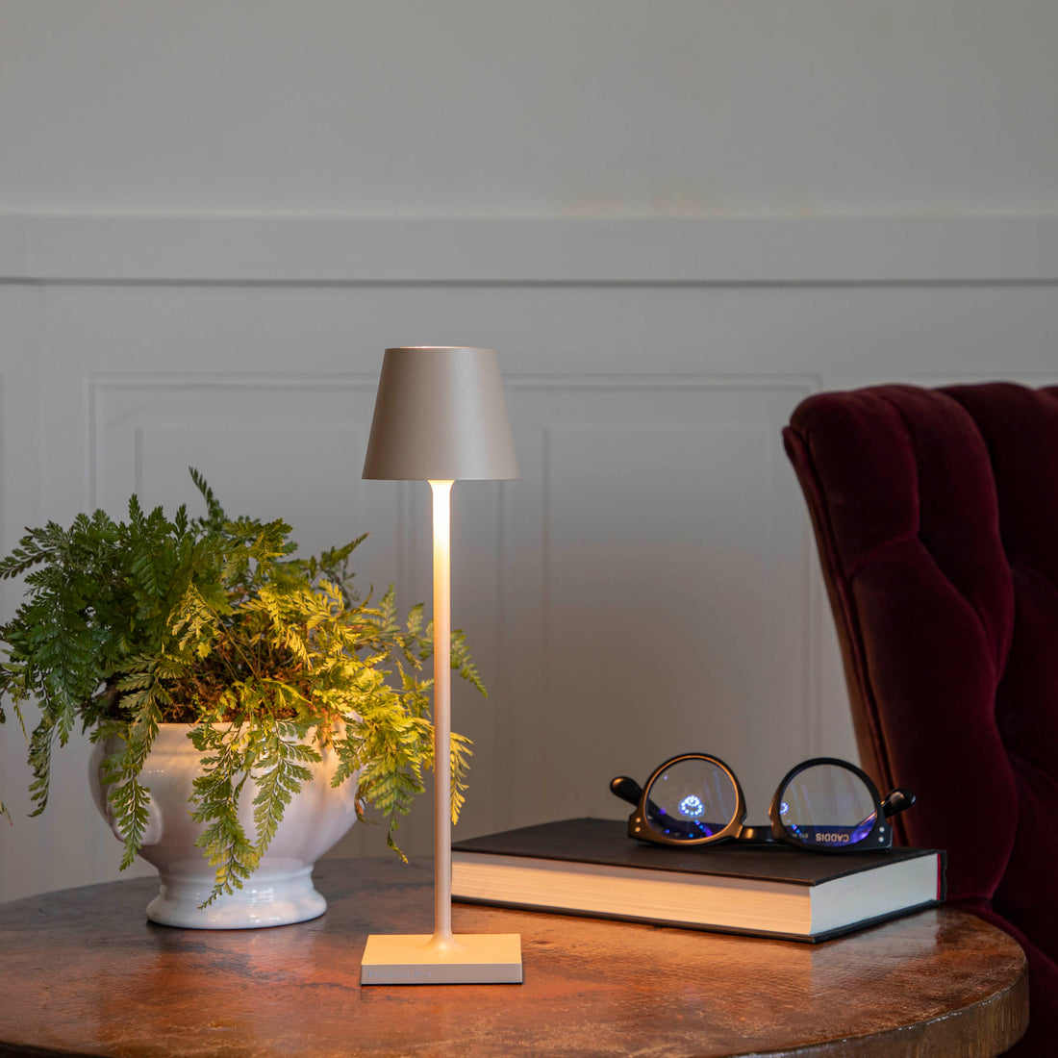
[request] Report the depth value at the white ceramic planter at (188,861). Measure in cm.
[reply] 90.3
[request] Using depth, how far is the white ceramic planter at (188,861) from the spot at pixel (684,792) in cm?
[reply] 24.0
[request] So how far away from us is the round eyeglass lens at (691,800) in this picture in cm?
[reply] 95.1
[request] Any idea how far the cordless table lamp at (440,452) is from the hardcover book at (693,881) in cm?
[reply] 23.1
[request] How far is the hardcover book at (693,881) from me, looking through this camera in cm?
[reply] 88.8
